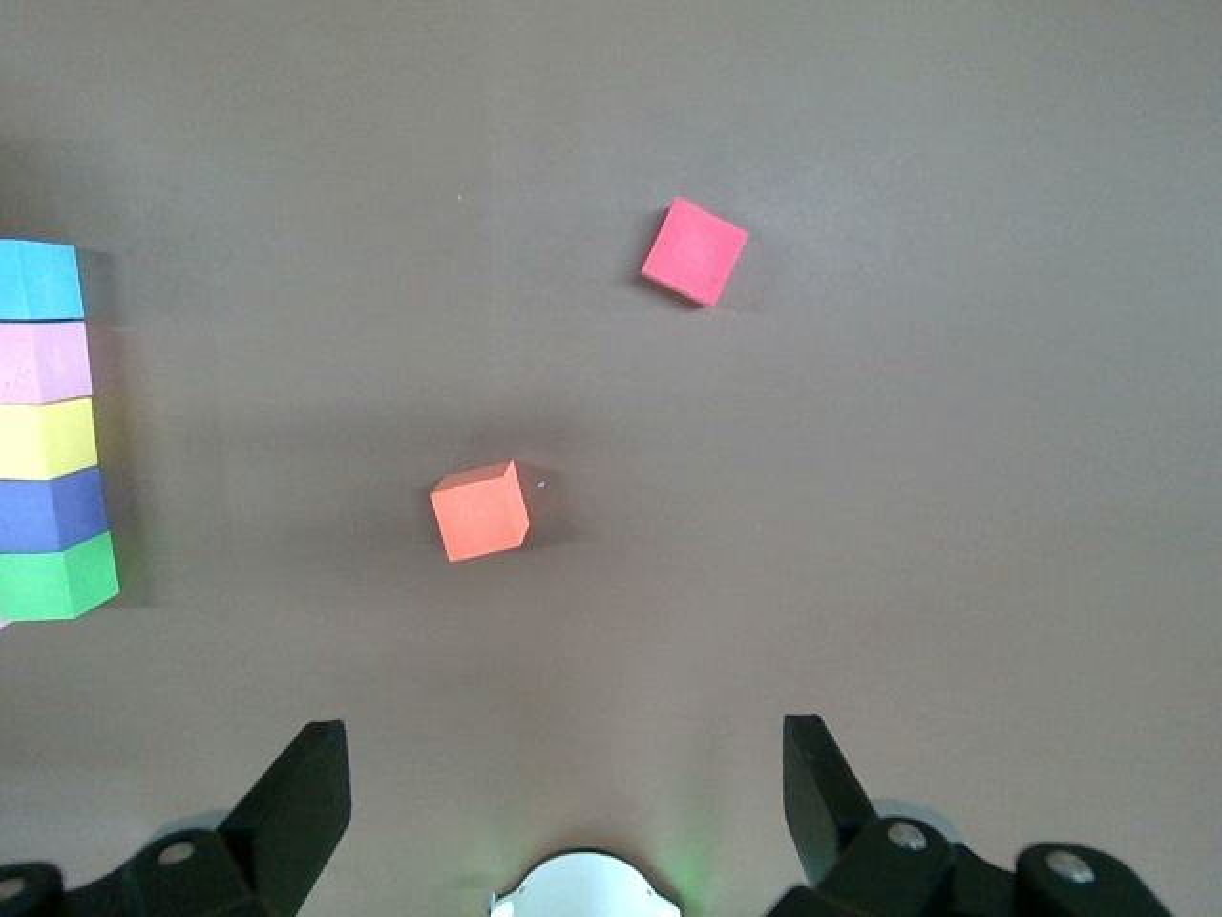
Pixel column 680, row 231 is 56 mm above the table.
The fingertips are 482 mm off the table.
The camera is 630 mm above the table.
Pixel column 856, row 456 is 0 mm above the table.
